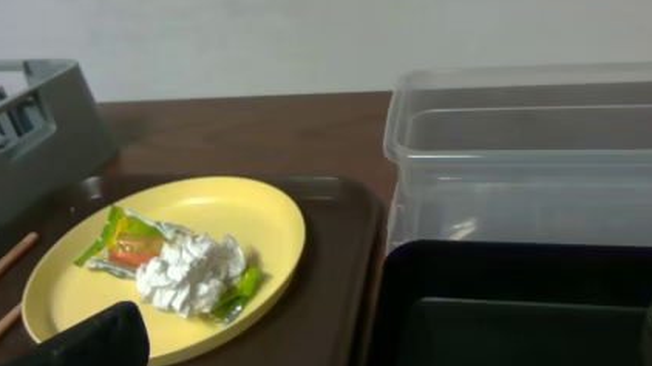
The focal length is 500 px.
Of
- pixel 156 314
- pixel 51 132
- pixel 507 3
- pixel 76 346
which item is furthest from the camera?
pixel 507 3

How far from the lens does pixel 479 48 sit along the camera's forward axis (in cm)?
56.5

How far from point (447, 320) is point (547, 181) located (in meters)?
0.158

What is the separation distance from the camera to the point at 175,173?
1.653 ft

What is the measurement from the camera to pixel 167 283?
11.87 inches

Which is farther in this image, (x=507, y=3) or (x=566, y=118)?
(x=507, y=3)

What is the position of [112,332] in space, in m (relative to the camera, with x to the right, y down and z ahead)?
(-0.036, 0.025, 0.090)

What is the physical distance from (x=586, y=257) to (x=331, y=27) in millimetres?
405

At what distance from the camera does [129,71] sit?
663 mm

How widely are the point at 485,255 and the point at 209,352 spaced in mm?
176

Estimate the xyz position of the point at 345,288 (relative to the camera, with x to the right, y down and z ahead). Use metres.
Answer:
(0.014, 0.070, 0.341)

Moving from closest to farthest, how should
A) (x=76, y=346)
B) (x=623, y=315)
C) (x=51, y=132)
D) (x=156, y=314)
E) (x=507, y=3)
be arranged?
1. (x=76, y=346)
2. (x=623, y=315)
3. (x=156, y=314)
4. (x=51, y=132)
5. (x=507, y=3)

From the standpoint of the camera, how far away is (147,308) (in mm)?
345

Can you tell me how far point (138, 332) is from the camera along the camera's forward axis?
0.324 ft

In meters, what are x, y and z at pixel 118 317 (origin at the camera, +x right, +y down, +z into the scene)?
(-0.036, 0.023, 0.092)

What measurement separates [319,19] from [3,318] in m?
0.412

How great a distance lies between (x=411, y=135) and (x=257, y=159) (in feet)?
0.630

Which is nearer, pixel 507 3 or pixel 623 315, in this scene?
pixel 623 315

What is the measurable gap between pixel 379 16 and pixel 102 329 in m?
0.535

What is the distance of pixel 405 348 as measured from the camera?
294mm

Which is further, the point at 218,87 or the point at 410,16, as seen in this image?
the point at 218,87

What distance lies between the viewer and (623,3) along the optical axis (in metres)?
0.509

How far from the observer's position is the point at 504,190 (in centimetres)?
40.4
